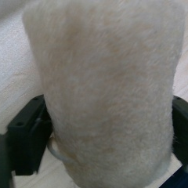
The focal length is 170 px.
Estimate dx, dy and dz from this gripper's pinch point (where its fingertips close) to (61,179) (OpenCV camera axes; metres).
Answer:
(-0.030, 0.055, 0.010)

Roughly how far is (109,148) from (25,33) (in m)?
0.080

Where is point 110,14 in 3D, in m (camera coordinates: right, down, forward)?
(0.005, -0.023, 0.049)

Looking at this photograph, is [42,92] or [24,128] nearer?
[24,128]

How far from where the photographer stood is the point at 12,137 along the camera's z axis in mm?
66

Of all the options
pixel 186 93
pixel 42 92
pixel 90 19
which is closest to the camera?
pixel 90 19

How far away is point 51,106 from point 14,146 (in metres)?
0.022

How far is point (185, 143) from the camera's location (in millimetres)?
74

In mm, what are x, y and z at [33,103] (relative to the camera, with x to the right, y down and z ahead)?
(-33, 5, 90)

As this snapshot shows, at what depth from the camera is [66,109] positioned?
61 millimetres

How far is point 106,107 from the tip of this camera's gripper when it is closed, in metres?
0.056

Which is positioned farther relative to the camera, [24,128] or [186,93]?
[186,93]

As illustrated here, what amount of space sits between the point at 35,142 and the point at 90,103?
0.103ft

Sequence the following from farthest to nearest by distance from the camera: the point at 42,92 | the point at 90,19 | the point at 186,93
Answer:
the point at 186,93, the point at 42,92, the point at 90,19

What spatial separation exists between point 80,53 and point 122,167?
1.81 inches

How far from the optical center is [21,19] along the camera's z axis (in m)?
0.096

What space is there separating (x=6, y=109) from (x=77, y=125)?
0.207 feet

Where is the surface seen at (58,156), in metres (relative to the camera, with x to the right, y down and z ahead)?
(-0.016, 0.028, 0.076)

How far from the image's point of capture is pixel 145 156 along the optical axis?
67mm

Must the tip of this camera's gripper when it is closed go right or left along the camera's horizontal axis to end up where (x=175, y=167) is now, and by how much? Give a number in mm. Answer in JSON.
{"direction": "right", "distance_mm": 66}

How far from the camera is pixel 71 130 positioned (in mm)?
64

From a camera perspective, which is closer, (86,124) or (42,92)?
(86,124)

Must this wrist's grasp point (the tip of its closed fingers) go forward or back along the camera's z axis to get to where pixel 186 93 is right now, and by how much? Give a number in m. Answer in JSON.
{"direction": "forward", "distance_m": 0.029}

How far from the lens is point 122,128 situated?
0.200ft

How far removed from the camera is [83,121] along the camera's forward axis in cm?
6.1

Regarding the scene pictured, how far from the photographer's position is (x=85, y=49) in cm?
5.3
